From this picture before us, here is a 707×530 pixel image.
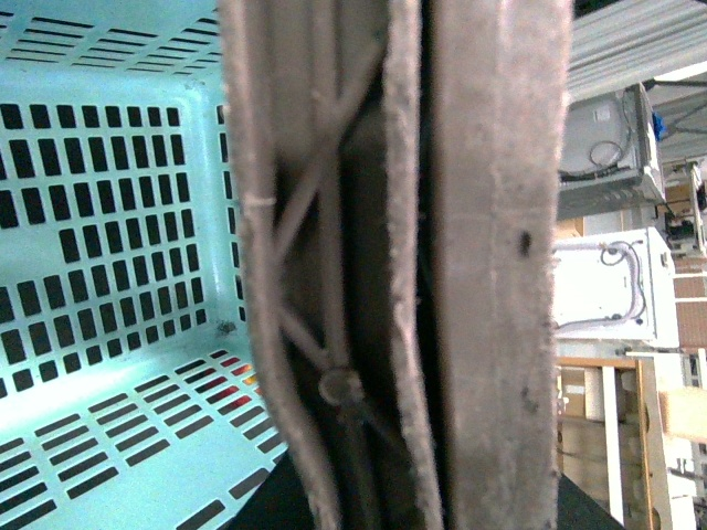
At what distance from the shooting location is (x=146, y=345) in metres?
0.324

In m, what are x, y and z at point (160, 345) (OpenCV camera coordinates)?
(-0.146, 0.056, 0.332)

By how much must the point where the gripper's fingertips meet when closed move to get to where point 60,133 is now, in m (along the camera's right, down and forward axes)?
(-0.183, -0.103, 0.158)

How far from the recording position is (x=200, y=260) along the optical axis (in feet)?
1.135

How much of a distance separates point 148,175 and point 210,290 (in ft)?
0.330

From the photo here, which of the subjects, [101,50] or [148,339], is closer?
[101,50]

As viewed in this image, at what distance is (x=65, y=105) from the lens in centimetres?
25.7

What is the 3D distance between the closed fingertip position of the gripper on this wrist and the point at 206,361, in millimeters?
267

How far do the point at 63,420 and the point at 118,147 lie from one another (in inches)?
7.04

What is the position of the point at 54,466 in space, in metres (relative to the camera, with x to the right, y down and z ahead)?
(-0.165, 0.108, 0.241)

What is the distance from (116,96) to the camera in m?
0.279

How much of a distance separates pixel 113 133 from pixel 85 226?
0.208ft

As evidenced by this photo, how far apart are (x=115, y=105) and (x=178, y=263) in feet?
0.380

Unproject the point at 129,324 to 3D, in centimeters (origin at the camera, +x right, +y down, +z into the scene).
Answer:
(-16.0, 3.8, 31.5)

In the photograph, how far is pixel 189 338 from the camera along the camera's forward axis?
347 mm

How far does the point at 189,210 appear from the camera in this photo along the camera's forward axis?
1.086 ft

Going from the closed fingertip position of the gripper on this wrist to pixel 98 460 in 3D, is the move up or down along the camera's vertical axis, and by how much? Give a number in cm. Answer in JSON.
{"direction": "down", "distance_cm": 8.6}

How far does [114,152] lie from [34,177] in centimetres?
4.9

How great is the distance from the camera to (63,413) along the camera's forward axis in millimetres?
281

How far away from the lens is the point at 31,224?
25.9 cm

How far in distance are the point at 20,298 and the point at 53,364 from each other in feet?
0.158

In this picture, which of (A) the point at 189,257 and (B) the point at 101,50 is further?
(A) the point at 189,257

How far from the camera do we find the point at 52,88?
250 mm
